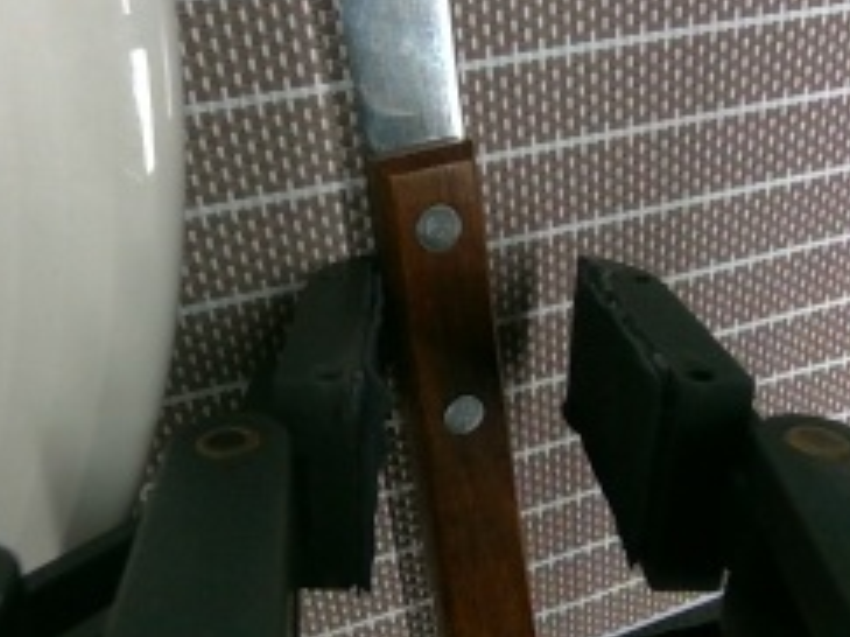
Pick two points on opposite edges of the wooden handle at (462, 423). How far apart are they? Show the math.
True span ~ 1.1 cm
Opposite edges: (410, 431), (503, 417)
Span in pixels = sqrt((503 - 410)**2 + (431 - 417)**2) = 94 px
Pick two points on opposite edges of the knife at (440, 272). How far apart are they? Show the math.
True span ~ 1.2 cm
Opposite edges: (385, 282), (489, 265)
Span in pixels = sqrt((489 - 385)**2 + (282 - 265)**2) = 105 px
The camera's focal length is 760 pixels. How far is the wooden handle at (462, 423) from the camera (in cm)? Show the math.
Depth = focal length * true span / span in pixels = 760 * 1.1 / 94 = 8.9 cm
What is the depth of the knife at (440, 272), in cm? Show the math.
Depth = focal length * true span / span in pixels = 760 * 1.2 / 105 = 8.7 cm
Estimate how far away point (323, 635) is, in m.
0.127
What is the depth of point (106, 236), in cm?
6.0
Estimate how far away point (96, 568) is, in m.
0.060
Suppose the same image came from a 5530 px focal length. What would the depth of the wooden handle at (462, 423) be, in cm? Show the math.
Depth = focal length * true span / span in pixels = 5530 * 1.1 / 94 = 64.7 cm
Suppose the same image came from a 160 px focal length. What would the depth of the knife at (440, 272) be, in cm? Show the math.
Depth = focal length * true span / span in pixels = 160 * 1.2 / 105 = 1.8 cm
